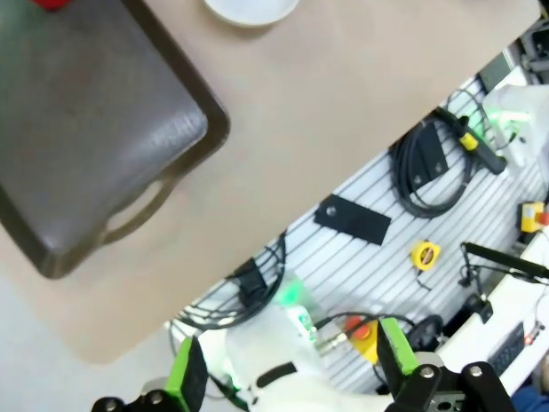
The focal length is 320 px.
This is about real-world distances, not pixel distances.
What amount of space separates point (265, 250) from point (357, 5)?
1.369ft

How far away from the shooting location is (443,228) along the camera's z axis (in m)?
0.688

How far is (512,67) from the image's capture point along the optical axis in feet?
2.056

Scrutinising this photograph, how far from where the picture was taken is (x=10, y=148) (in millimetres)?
275

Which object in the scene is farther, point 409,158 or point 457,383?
point 409,158

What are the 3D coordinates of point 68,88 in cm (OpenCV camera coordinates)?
(-22.3, -12.9, 28.5)

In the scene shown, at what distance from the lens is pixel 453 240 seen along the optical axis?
69.6 centimetres

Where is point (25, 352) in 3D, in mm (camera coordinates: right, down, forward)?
(-347, 203, 317)

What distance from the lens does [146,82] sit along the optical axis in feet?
1.039

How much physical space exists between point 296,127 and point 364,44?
0.159 meters

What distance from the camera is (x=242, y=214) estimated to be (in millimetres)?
389

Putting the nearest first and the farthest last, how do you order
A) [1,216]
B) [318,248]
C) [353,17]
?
[1,216], [353,17], [318,248]

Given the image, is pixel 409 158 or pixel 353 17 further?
pixel 409 158

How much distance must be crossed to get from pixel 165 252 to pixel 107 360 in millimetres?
184

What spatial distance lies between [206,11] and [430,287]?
29.32 inches

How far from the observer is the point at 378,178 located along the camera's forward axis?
2.009ft

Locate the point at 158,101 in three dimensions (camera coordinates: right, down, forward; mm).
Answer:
(-127, -115, 326)

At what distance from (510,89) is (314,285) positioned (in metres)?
0.674

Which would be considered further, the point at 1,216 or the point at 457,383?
the point at 1,216

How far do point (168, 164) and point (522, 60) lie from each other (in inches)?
35.93

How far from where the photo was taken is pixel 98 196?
0.321 metres

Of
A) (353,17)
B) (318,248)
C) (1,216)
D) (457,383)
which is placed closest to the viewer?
(457,383)

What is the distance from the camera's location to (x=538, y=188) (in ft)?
2.468
